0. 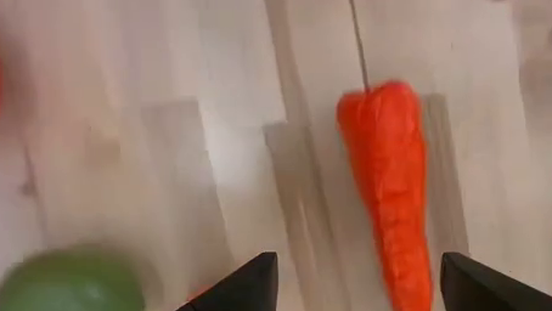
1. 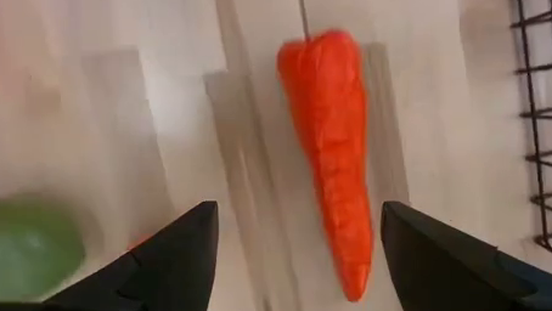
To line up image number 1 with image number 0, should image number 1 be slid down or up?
down
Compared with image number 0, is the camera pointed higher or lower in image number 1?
lower
